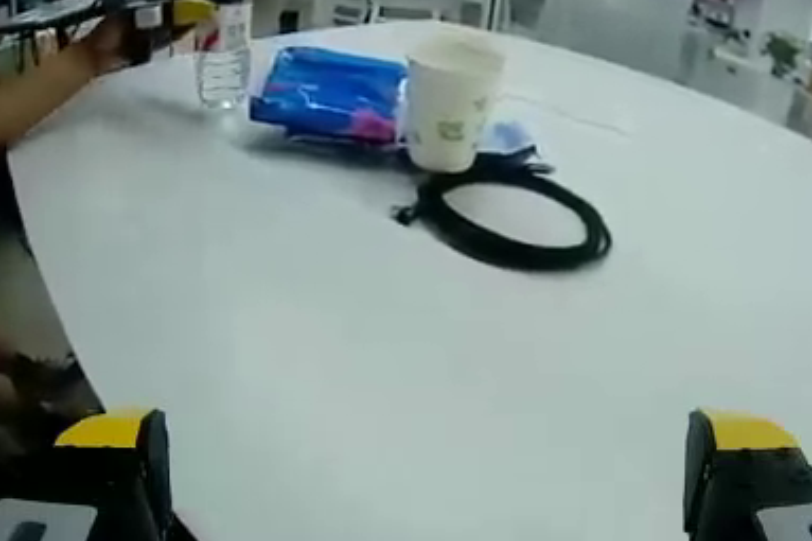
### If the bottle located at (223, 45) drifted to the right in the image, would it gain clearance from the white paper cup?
no

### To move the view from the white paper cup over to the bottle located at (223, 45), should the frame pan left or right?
left

